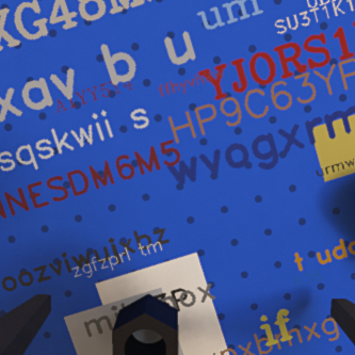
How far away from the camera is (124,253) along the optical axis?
12.1 centimetres

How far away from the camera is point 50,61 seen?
108 mm

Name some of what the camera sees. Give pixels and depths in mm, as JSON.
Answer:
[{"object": "nut", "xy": [142, 353], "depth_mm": 121}]

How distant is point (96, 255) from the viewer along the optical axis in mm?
121

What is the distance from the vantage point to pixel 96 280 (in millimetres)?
122

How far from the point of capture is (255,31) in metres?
0.11

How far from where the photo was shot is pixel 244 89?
11.0 cm

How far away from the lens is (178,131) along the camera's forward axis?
0.370 feet

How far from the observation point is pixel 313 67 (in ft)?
0.36
